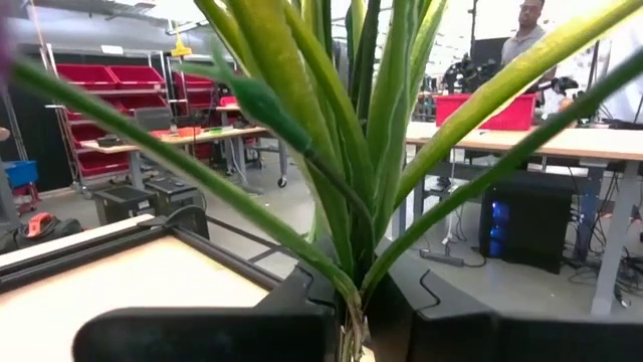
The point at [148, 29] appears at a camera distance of 14.9 feet.
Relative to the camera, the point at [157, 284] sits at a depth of 1.8 feet.
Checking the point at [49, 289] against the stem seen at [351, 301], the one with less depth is the stem seen at [351, 301].
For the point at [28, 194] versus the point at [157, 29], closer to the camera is the point at [28, 194].
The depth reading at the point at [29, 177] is 11.1 feet.
